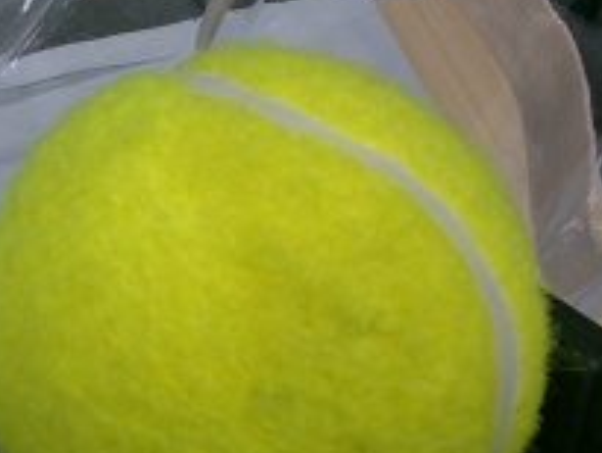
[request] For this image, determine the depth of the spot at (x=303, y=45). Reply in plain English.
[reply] It's roughly 40.9 cm from the lens.
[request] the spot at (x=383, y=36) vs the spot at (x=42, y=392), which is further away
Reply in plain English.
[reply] The spot at (x=383, y=36) is further away.
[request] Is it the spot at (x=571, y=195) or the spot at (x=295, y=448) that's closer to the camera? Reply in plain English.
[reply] The spot at (x=295, y=448) is nearer.
